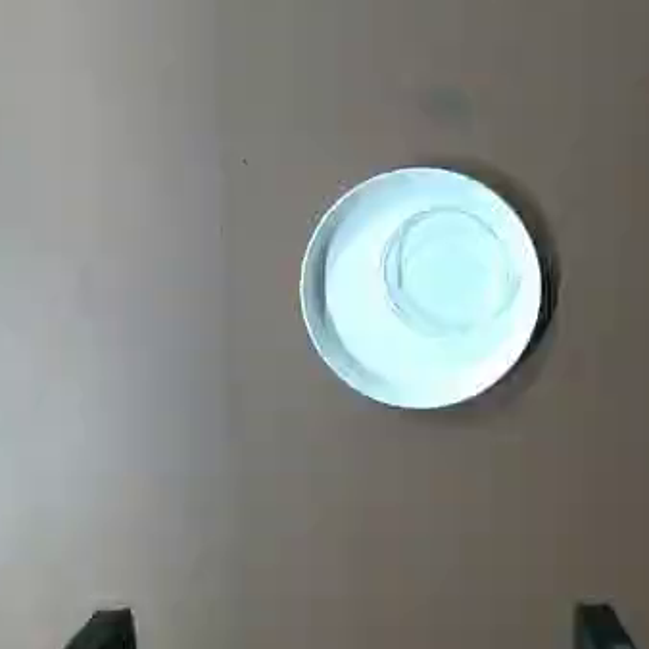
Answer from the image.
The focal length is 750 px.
Q: For the glossy dish at [421, 288], what's the left/right correction for the gripper, in cm?
A: It comes to 2.2 cm to the right.
Q: what's the forward distance to the glossy dish at [421, 288] from the fingertips along the tool axis
Measure in cm.
A: The glossy dish at [421, 288] is 43.7 cm ahead.
